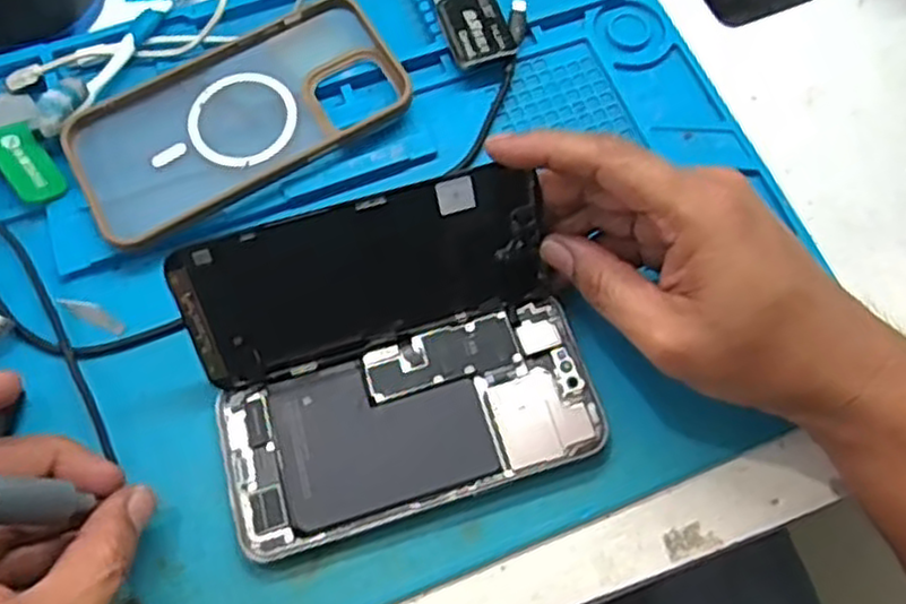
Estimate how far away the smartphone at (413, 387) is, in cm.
33.0
